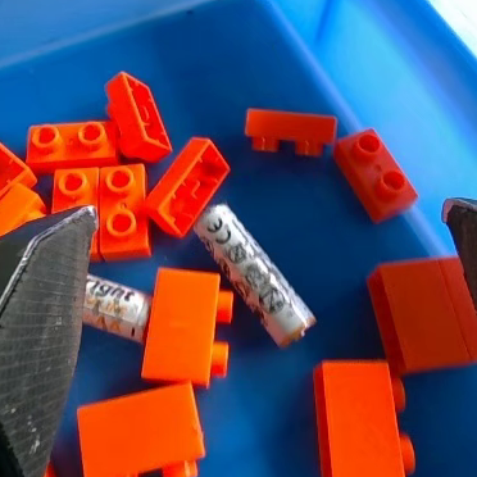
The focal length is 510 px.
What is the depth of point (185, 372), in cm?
13.3
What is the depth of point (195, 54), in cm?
19.6
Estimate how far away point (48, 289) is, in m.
0.075
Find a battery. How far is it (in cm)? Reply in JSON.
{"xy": [255, 275], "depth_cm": 14.7}
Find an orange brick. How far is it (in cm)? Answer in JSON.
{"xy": [181, 326], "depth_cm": 13.9}
